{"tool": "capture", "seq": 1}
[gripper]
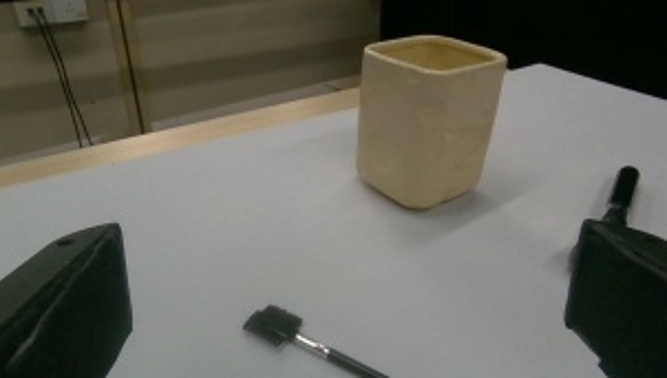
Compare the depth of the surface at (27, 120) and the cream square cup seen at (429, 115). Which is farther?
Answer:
the surface at (27, 120)
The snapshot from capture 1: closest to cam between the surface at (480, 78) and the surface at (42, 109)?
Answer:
the surface at (480, 78)
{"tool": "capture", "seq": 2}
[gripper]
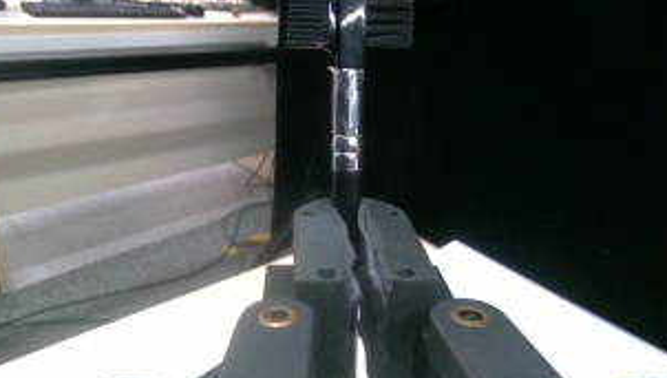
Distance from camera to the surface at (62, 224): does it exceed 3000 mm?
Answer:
nope
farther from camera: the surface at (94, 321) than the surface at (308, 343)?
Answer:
yep
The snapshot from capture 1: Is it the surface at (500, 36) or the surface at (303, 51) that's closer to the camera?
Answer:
the surface at (500, 36)
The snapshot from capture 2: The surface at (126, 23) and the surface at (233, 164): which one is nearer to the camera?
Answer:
the surface at (126, 23)
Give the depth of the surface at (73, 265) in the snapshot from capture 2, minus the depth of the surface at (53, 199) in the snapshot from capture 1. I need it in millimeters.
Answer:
1121 mm
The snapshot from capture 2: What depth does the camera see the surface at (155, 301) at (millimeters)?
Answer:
1411 mm
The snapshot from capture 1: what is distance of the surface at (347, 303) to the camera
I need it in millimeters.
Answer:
278 mm
